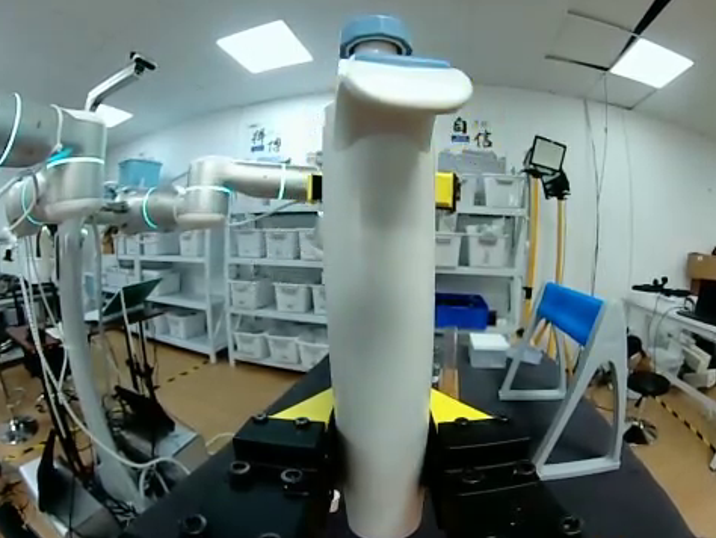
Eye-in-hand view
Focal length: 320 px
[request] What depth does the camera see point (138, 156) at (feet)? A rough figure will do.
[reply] 12
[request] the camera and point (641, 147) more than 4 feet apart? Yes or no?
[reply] yes
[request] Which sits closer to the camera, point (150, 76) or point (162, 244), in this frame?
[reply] point (150, 76)
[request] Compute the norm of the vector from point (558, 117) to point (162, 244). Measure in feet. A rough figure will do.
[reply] 14
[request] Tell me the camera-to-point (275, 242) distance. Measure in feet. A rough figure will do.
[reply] 8
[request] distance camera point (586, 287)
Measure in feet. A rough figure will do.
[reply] 7
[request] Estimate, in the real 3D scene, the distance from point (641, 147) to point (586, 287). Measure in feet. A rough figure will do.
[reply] 5
